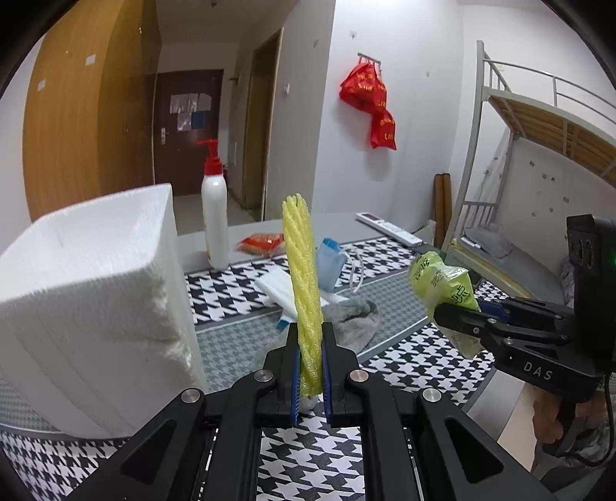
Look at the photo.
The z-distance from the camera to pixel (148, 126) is 2161 millimeters.
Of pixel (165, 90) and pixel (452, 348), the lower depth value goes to pixel (452, 348).
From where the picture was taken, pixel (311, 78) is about 1153 millimeters away.
